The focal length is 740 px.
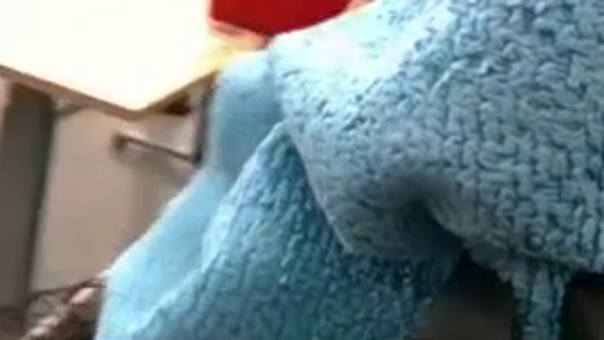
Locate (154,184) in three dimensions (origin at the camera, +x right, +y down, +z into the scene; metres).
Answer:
(-0.570, 0.058, 3.166)

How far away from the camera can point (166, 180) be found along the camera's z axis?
323.4 centimetres

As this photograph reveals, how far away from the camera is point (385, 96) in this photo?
9.8 centimetres

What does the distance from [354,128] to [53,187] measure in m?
3.02

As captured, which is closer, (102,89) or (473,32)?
(473,32)

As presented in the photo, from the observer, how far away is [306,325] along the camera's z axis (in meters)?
0.11

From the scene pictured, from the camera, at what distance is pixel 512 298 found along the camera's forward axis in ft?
0.28

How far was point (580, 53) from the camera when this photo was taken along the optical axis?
3.38 inches

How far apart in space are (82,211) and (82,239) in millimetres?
181

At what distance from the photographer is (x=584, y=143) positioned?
3.39 inches

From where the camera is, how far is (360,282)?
11.0cm

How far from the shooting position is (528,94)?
0.290 ft

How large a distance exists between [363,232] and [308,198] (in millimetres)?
12

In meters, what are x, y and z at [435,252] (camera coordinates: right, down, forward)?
(0.019, 0.012, 0.104)

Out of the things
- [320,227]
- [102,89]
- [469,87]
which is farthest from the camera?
[102,89]

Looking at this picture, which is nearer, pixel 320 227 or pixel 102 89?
pixel 320 227

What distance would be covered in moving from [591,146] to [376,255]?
3.6 centimetres

